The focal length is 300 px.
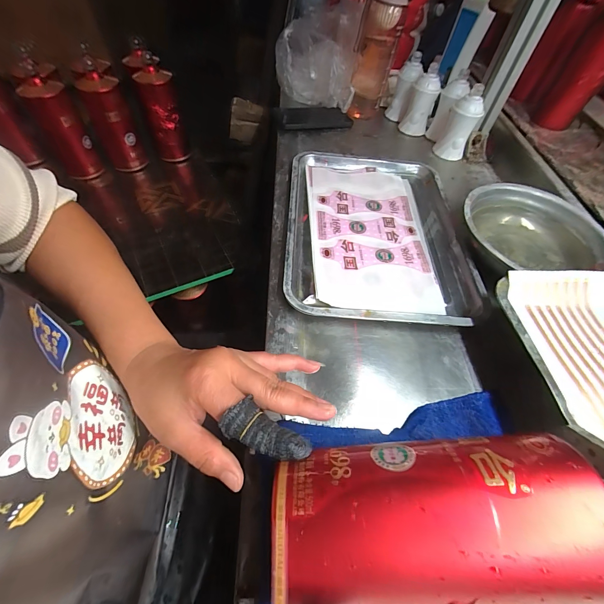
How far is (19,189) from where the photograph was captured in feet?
0.847

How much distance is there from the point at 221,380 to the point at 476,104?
2.084ft

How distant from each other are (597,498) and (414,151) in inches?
25.61

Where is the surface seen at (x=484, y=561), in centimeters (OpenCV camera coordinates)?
(8.8, 12.5, 14.5)

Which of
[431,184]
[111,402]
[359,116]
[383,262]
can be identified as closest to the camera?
[111,402]

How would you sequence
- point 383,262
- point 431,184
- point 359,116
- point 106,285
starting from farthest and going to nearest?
point 359,116 > point 431,184 > point 383,262 > point 106,285

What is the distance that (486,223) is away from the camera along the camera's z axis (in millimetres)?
480

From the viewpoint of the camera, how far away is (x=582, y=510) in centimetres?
14.8

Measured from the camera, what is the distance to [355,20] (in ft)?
2.017

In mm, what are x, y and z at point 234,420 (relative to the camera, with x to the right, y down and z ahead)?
(-43, 76, 194)

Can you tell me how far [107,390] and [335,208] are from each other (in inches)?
15.08

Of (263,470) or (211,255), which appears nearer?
(263,470)

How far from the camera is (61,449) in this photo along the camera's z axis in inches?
6.84

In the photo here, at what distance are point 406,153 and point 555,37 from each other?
16.67 inches

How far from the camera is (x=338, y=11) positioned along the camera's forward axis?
66.6 centimetres

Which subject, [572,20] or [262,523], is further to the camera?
[572,20]

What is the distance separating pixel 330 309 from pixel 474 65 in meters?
0.775

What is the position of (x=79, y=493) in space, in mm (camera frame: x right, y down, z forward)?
(-134, 116, 182)

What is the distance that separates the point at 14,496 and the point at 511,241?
58.7 centimetres

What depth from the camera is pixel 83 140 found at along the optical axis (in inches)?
26.87

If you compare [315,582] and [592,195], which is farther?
[592,195]

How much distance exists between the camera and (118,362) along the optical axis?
0.795ft

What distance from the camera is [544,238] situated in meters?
0.465
